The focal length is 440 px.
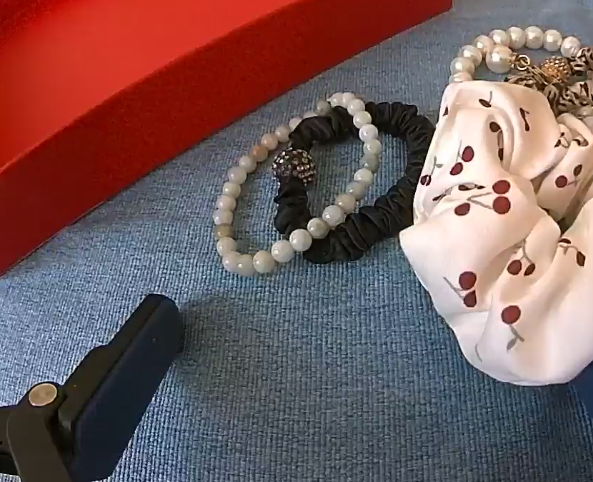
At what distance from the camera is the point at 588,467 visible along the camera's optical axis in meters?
0.08

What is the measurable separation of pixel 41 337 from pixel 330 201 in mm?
104

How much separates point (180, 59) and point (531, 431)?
0.467 feet

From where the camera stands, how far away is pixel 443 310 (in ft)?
0.28

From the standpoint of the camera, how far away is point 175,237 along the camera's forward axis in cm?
13.5

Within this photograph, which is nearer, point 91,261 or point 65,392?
point 65,392

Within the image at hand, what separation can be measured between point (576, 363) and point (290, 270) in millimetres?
78

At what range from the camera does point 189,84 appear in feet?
0.45

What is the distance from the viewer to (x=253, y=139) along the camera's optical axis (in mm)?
152

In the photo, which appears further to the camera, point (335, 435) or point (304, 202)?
point (304, 202)

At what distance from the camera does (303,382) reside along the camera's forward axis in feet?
0.34

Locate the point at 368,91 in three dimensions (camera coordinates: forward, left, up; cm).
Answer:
(15.5, -2.6, 5.5)

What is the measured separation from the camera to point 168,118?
0.14 meters

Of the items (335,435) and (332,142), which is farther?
(332,142)

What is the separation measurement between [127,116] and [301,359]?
90 millimetres

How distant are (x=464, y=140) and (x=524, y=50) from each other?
4.03 inches

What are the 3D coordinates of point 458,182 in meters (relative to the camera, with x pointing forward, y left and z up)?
(0.088, -0.034, 0.012)

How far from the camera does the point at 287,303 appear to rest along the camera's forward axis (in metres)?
0.12

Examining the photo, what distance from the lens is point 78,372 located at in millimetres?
80

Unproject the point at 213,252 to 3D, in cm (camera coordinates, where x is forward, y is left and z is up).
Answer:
(13.0, 2.5, -0.4)

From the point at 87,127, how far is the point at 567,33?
0.665 feet

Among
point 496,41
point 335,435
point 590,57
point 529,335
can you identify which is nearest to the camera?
point 529,335

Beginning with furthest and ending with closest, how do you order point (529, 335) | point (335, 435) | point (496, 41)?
point (496, 41) > point (335, 435) > point (529, 335)
